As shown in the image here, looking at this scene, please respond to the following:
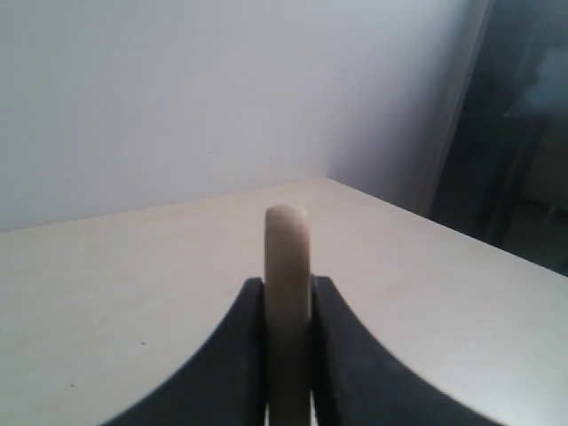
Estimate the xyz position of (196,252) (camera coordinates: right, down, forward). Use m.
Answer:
(-0.106, 0.073, 0.539)

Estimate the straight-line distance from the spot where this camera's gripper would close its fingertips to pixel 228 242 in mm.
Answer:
464

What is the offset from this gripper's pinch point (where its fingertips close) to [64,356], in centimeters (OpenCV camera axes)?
(-17.2, 9.6, 22.6)

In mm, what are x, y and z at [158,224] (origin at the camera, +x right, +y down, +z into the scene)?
(-169, 42, 597)

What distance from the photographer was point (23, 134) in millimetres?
491

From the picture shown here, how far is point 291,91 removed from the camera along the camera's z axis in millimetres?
794

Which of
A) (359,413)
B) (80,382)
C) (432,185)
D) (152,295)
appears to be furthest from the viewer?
(432,185)

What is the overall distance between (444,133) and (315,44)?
0.713 metres

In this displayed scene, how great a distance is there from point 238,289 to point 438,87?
38.98 inches

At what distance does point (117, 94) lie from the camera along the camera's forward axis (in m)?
0.555

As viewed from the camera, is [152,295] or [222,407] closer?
[222,407]

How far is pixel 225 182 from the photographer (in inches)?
29.75

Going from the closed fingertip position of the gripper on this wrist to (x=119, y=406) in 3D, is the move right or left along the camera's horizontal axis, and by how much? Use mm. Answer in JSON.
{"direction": "left", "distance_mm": 116}

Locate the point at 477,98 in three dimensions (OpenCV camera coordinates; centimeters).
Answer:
(61.0, -29.8, 137.9)

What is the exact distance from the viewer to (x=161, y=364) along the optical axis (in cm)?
35.5

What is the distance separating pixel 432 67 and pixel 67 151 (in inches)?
37.51

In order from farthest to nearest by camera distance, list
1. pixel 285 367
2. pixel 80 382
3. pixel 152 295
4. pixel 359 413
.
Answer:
pixel 152 295 > pixel 80 382 > pixel 285 367 > pixel 359 413

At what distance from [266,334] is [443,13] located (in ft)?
3.868

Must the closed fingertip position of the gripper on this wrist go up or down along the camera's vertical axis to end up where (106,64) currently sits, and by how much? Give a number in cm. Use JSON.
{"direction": "up", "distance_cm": 18.7}

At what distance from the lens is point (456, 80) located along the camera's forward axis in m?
1.290

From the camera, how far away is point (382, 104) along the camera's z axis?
1.043m

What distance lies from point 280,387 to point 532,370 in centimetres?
44.0

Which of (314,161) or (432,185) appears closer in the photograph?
(314,161)

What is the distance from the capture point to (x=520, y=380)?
1.371ft

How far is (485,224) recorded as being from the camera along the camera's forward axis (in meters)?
1.999

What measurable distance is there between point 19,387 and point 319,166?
28.36 inches

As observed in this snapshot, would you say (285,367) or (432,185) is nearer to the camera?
(285,367)
